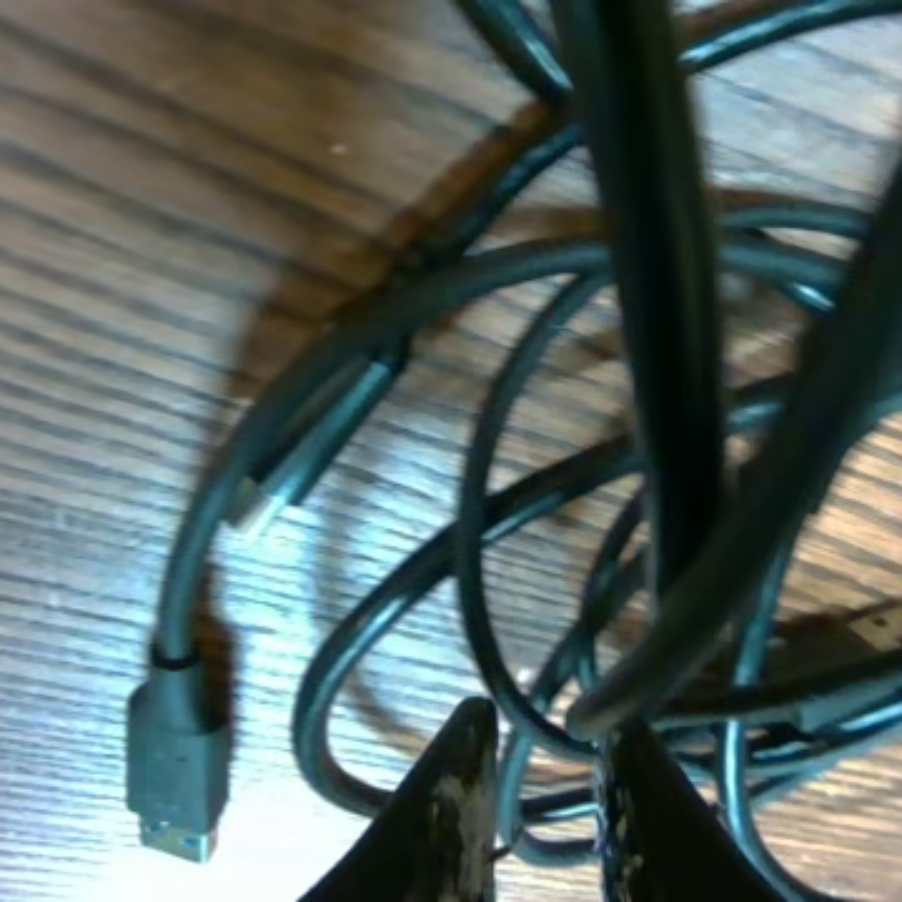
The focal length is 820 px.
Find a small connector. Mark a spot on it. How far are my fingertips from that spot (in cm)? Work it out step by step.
Where the fingertips would meet: at (548, 741), depth ~ 9.5 cm
Small connector: at (179, 727), depth ~ 12.5 cm
Ahead = object depth - fingertip depth = 12.5 - 9.5 = 3.0 cm
Right of the fingertips ~ -5.7 cm
Down from the fingertips ~ 0.9 cm
Total distance = sqrt(ahead**2 + right**2 + down**2) = sqrt(3.0**2 + (-5.7)**2 + 0.9**2) = 6.5 cm
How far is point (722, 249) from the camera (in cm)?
10.3
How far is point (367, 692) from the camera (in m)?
0.134
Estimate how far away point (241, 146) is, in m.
0.092
